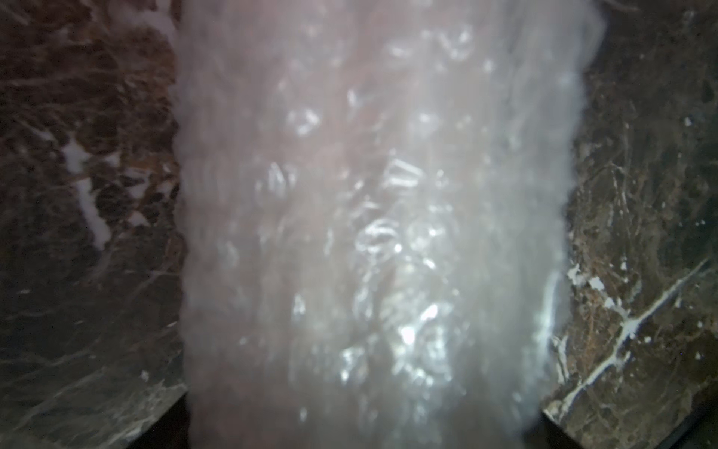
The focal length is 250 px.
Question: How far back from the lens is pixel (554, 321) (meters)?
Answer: ~0.166 m

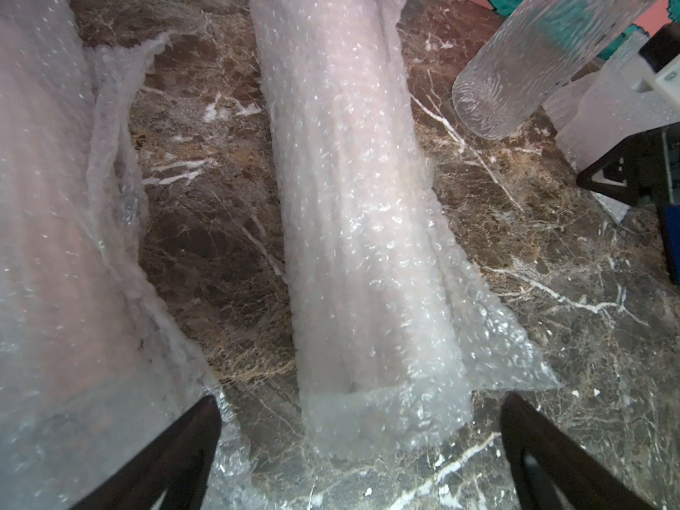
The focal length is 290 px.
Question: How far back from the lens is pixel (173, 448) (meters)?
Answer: ~0.077 m

